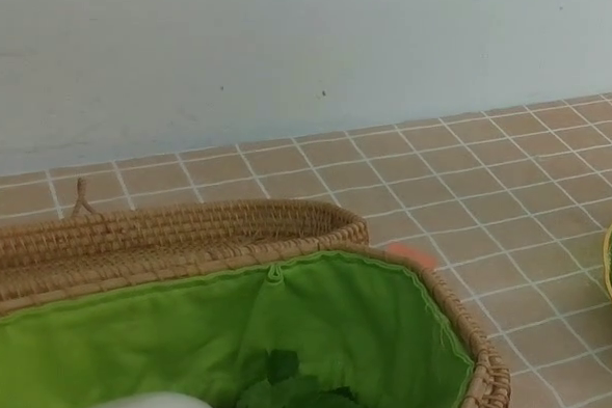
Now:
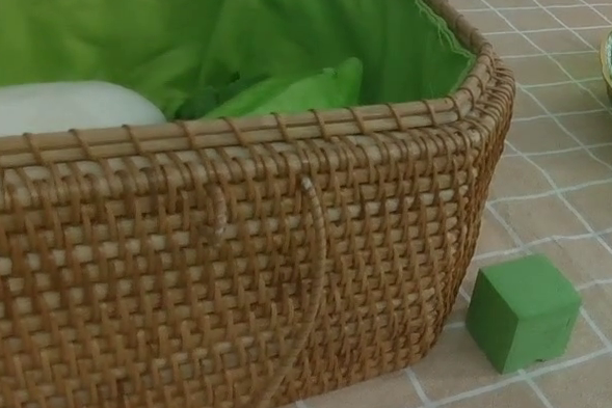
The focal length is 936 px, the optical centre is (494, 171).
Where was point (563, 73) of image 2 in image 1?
[572, 261]
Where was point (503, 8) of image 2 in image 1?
[516, 189]
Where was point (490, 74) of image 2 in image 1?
[487, 381]
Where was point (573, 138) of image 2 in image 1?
[580, 343]
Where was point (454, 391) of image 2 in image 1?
out of view
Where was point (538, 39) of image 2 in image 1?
[549, 223]
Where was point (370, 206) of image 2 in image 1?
out of view
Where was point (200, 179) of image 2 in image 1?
out of view
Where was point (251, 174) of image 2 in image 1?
out of view
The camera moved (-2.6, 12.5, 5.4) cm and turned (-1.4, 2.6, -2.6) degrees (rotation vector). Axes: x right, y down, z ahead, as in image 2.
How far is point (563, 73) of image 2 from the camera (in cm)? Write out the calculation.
Match in image 1: (572, 261)
Lens distortion: small
With the camera's turn undone = (572, 261) rotated by (1.4, -2.6, 2.6) degrees = (526, 240)
Parallax in y = 240 - 73 = 167 px
Pixels from centre = 240 - 171 = 69 px
Depth = (focal length * move down - pixels from centre * move ahead) / parallax = (936 * 12.5 - 69 * 5.4) / 167 = (11700 - 372.6) / 167 = 11327.4 / 167 = 67.8 cm
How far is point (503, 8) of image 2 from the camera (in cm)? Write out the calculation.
Match in image 1: (516, 189)
Lens distortion: small
With the camera's turn undone = (516, 189) rotated by (1.4, -2.6, 2.6) degrees = (473, 166)
Parallax in y = 166 - 8 = 158 px
Pixels from centre = 166 - 171 = -5 px
Depth = (focal length * move down - pixels from centre * move ahead) / parallax = (936 * 12.5 - (-5) * 5.4) / 158 = (11700 - (-27)) / 158 = 11727 / 158 = 74.2 cm
